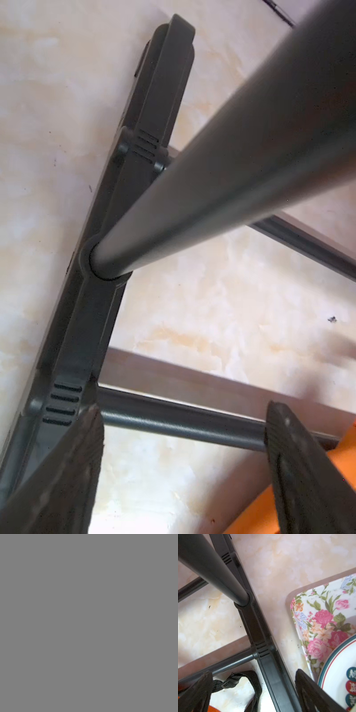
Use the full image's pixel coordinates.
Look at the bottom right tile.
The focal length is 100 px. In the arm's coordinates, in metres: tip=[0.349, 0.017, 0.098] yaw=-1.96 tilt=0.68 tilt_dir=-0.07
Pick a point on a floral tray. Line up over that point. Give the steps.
Floral tray: pixel (330, 603)
Where the gripper would land: (263, 663)
Error right in the image ≈ 0.111 m
Error up in the image ≈ 0.088 m
Image right, in the arm's axes = (cos(yaw), sin(yaw)) = (cos(-1.96), sin(-1.96)) = (-0.379, -0.925)
Image up, in the arm's axes = (-sin(yaw), cos(yaw)) = (0.925, -0.379)
Move = error right · image right + error up · image up = 0.111 · (-0.379, -0.925) + 0.088 · (0.925, -0.379) = (0.039, -0.136) m
New position = tip + move = (0.349, 0.017) + (0.039, -0.136) = (0.388, -0.119) m
Distance to move = √(0.039² + (-0.136)²) = 0.141 m
Lined up before the move (within 0.02 m)? 0.141 ≥ 0.02, so no
